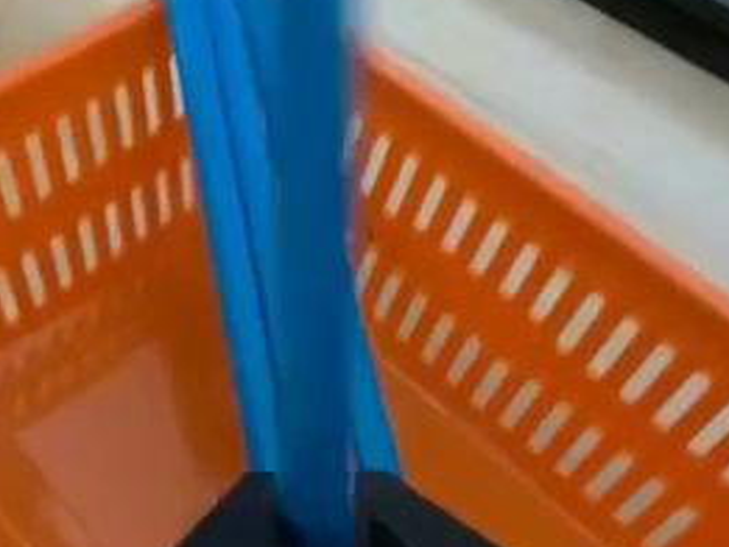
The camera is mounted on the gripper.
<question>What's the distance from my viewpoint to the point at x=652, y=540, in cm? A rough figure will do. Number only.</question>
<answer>17</answer>
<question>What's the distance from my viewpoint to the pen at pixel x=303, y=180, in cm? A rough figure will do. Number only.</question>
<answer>8</answer>
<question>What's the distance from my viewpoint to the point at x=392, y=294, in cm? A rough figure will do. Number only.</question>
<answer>19</answer>
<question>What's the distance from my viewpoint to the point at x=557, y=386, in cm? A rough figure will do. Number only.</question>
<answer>18</answer>
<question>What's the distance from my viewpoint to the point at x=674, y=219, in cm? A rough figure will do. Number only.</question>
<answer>25</answer>
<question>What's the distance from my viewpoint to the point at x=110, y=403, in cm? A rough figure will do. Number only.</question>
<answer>18</answer>
